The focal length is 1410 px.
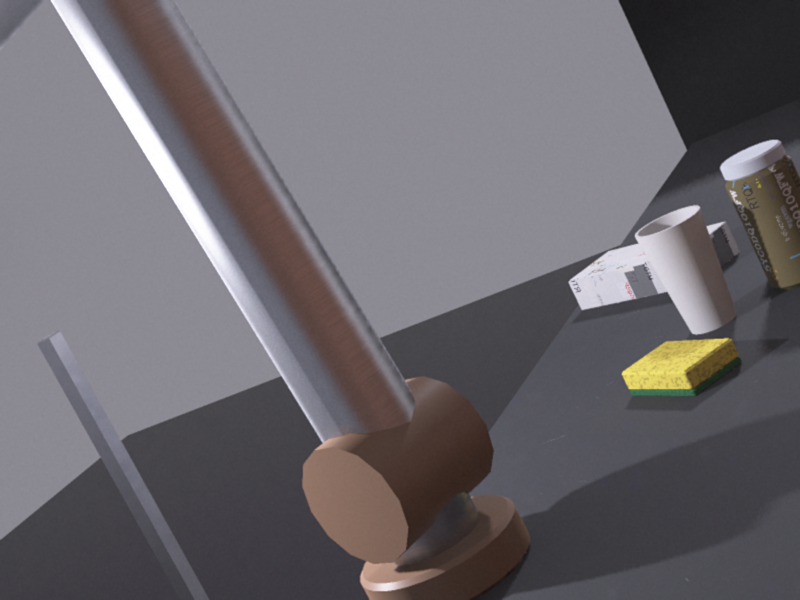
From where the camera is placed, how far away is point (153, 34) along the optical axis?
100.4 cm

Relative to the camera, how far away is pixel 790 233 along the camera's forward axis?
4.392 ft

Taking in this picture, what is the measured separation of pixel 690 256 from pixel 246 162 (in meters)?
0.505

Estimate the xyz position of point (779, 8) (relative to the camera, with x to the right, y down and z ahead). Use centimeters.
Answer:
(60.7, -46.6, 226.0)

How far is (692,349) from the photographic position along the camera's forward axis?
4.102 feet

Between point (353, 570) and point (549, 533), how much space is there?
2911 millimetres

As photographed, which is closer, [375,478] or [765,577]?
[765,577]

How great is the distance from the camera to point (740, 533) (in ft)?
3.032

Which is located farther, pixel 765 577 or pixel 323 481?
pixel 323 481

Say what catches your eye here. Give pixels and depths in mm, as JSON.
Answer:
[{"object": "sponge", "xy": [682, 367], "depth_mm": 1217}, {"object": "cup", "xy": [689, 268], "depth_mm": 1342}]

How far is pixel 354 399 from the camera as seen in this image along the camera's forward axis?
1028 mm

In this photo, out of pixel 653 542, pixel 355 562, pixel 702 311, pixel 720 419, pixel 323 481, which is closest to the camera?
pixel 653 542

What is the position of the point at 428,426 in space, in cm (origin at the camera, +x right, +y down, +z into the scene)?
(2.1, 9.3, 104.3)

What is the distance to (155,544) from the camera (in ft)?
11.519

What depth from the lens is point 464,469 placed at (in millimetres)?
1053

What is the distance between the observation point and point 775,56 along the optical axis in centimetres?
228.8

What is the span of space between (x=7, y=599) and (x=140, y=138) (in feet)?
15.775

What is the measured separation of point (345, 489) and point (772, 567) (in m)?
0.319
